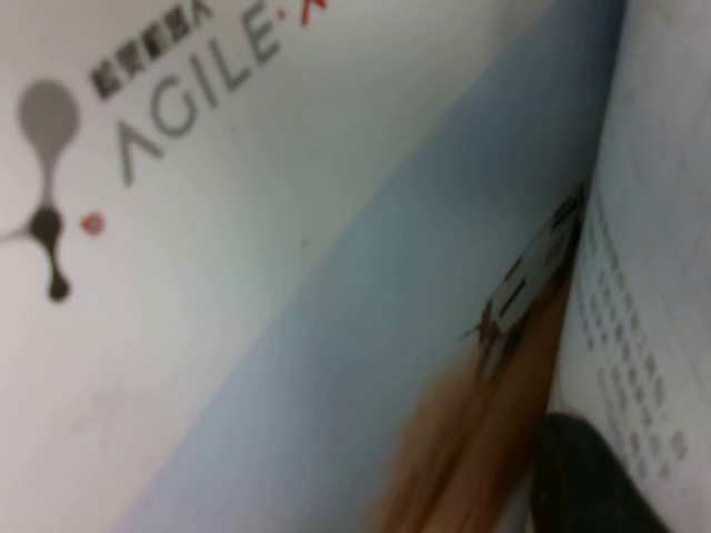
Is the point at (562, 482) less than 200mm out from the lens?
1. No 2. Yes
2. Yes
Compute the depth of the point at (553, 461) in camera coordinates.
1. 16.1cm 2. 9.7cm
2. 9.7cm
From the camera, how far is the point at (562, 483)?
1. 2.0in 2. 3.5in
2. 3.5in
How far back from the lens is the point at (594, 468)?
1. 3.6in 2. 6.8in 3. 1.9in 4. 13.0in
1. 3.6in
